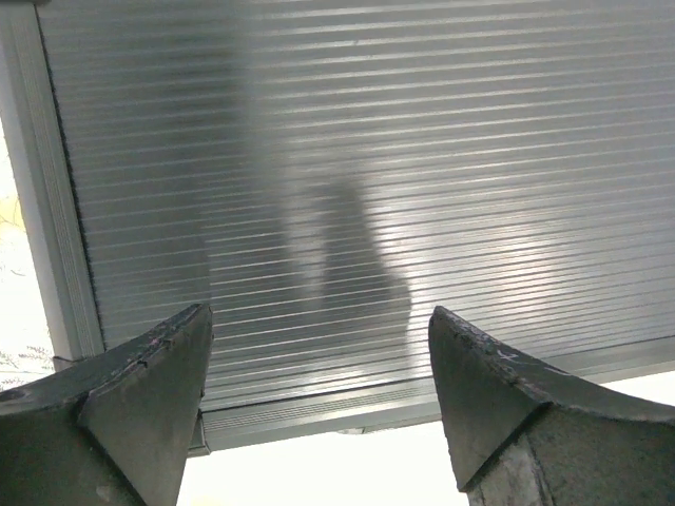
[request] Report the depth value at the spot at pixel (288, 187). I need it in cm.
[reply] Somewhere near 15.0 cm.
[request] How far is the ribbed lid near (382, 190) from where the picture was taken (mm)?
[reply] Depth: 156 mm.
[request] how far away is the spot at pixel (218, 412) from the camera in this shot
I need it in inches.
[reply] Around 6.3 in.
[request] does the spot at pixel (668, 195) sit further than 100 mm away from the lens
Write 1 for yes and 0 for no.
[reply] 1
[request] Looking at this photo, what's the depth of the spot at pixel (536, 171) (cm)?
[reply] Its depth is about 16.5 cm.
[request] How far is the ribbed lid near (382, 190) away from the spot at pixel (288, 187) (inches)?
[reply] It comes to 1.3 in.
